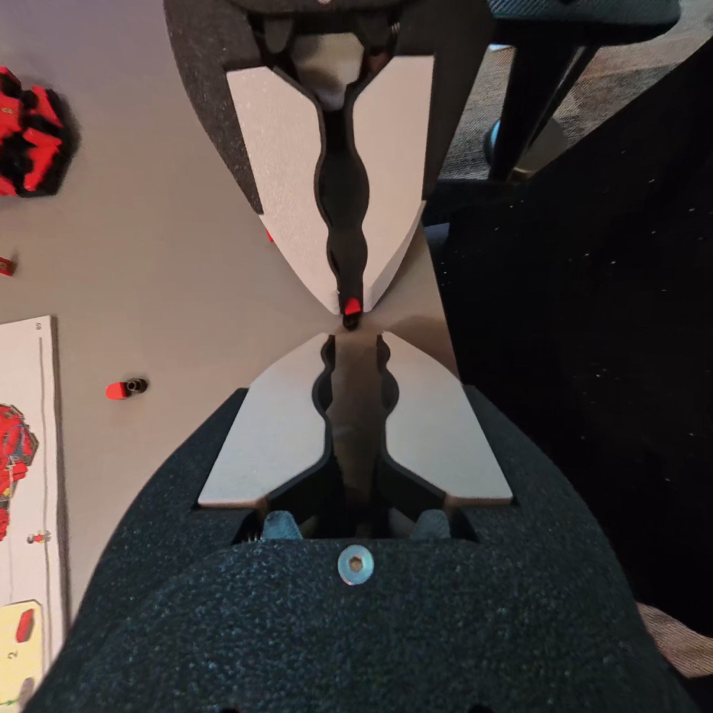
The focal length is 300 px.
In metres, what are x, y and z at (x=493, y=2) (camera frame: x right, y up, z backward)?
(0.100, 0.259, -0.219)

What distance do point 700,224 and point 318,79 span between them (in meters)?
0.179

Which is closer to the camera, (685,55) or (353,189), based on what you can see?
(353,189)

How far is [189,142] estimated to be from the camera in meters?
0.170

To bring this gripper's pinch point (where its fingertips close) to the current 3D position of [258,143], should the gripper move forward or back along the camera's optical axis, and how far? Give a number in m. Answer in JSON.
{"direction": "back", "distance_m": 0.043}

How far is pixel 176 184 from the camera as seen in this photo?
0.547ft

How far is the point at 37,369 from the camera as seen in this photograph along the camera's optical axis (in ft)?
0.497

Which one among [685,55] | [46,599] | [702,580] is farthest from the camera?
[685,55]

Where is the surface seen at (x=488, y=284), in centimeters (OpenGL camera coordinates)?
(8.5, 4.6, -19.3)

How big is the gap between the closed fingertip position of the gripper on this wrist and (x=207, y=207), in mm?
112

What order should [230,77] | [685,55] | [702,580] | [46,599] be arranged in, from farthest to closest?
[685,55] > [702,580] > [46,599] > [230,77]

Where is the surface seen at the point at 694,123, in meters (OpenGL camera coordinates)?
(0.170, 0.118, -0.151)

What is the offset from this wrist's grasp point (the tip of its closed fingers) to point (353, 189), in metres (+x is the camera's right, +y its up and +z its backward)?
(-0.001, 0.084, -0.020)

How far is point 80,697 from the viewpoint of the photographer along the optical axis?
1.48 inches

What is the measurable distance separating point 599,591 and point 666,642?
119.2 centimetres

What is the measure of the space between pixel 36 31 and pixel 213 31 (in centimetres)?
20.9

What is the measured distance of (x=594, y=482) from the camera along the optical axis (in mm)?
160

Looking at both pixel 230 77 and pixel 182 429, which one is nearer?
pixel 230 77

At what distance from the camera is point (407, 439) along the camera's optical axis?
0.076 m

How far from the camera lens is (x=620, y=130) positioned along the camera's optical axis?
6.90 inches

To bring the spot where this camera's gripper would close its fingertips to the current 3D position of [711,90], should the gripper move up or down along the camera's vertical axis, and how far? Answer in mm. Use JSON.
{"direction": "up", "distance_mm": 125}

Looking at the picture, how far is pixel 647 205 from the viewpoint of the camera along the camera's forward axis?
154 millimetres

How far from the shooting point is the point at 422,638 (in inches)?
1.65

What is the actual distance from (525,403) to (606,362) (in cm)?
4.3

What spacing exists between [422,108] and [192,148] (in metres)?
0.139

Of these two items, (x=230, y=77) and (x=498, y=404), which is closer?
(x=230, y=77)

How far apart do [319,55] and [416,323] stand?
0.359ft
